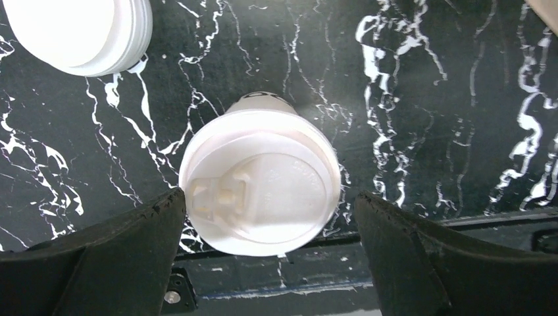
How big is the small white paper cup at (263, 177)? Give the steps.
Physical span ~ 8.4 cm
Edge pixels: (195, 231), (321, 133)
Apparent span = sqrt((321 - 195)**2 + (231 - 133)**2) = 160 px
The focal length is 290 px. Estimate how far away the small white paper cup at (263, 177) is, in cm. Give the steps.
Depth = focal length * physical span / apparent span = 290 * 8.4 / 160 = 15.2 cm
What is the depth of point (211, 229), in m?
0.153
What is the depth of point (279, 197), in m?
0.147
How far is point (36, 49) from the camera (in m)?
0.190
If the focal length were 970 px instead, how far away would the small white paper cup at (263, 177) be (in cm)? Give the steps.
Depth = focal length * physical span / apparent span = 970 * 8.4 / 160 = 50.9 cm
